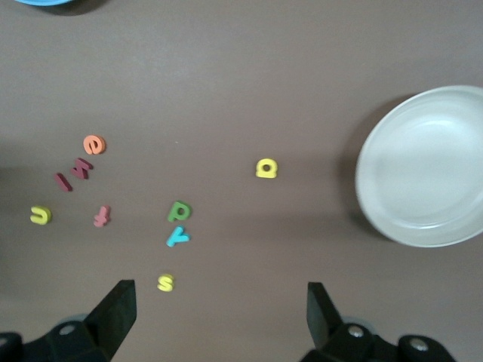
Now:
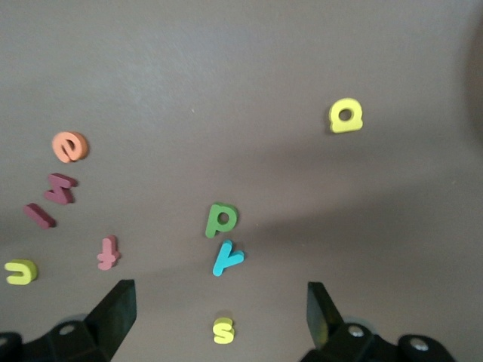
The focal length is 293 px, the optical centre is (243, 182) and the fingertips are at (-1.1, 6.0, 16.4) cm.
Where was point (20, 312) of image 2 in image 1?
[33, 242]
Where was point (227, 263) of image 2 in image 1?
[177, 239]
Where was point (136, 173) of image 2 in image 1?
[132, 171]
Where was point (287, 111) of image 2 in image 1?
[232, 156]
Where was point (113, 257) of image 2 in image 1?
[105, 219]
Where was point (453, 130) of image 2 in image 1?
[329, 194]
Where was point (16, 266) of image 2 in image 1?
[39, 211]
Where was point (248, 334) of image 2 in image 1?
[182, 288]
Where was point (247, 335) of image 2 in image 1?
[181, 289]
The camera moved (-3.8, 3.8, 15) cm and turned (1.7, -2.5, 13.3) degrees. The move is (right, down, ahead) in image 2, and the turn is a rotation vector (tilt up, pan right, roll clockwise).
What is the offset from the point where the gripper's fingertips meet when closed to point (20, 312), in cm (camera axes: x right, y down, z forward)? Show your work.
Match in image 1: (33, 242)
Lens distortion: small
Without the rotation = (33, 242) rotated by (-1.7, 2.5, -13.3) degrees = (70, 294)
Parallax in x = 70 - 20 = 50 px
Pixels from centre = 70 - 243 = -173 px
Depth = (focal length * move right - pixels from centre * move ahead) / parallax = (293 * (-3.8) - (-173) * 15) / 50 = (-1113.4 - (-2595)) / 50 = 1481.6 / 50 = 29.6 cm
Right of the camera ~ -22.7 cm
Down from the camera ~ 13.3 cm
From the fingertips = (right, down, depth) - fingertips = (-22.7, 13.3, 29.6) - (-1.1, 6.0, 16.4) = (-21.6, 7.3, 13.2) cm
Between the fingers? no
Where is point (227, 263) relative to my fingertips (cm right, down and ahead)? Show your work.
Match in image 1: (177, 239)
Lens distortion: small
Without the rotation = (177, 239) rotated by (-1.7, 2.5, -13.3) degrees = (206, 260)
Parallax in x = 206 - 227 = -21 px
Pixels from centre = 206 - 243 = -37 px
Depth = (focal length * move right - pixels from centre * move ahead) / parallax = (293 * (-3.8) - (-37) * 15) / (-21) = (-1113.4 - (-555)) / (-21) = -558.4 / (-21) = 26.6 cm
Right of the camera = (x - centre x) * depth / focal length = (227 - 243) * 26.6 / 293 = -1.5 cm
Down from the camera = (y - centre y) * depth / focal length = (263 - 182) * 26.6 / 293 = 7.4 cm
From the fingertips = (right, down, depth) - fingertips = (-1.5, 7.4, 26.6) - (-1.1, 6.0, 16.4) = (-0.4, 1.4, 10.2) cm
Between the fingers? no
